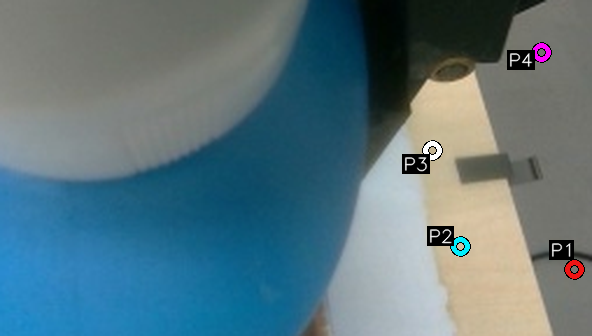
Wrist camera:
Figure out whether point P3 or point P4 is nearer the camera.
point P3
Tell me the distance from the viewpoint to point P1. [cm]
~111.7 centimetres
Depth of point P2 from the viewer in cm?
~41.6 centimetres
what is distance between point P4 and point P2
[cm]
~101.8 centimetres
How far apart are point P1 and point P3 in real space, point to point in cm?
~84.5 centimetres
